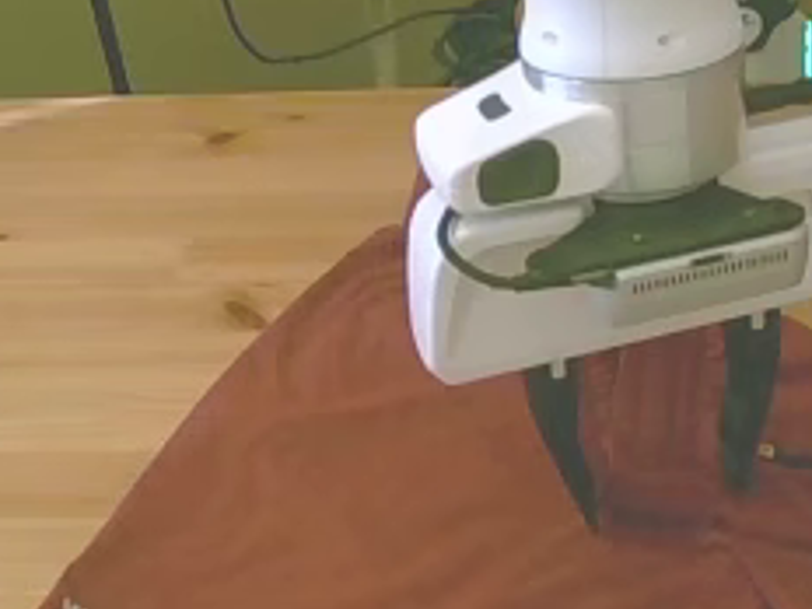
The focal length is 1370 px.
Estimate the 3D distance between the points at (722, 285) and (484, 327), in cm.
10.2
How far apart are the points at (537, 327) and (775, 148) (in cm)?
12.0
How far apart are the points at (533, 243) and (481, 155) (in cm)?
5.2
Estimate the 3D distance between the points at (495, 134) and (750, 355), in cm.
16.7
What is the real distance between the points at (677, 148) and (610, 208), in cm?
4.1
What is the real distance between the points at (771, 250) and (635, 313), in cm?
6.3
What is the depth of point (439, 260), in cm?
52.3
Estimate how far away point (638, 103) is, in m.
0.50
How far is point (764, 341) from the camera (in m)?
0.59
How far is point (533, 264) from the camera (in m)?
0.55
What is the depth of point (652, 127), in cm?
50.4
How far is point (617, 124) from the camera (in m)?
0.50
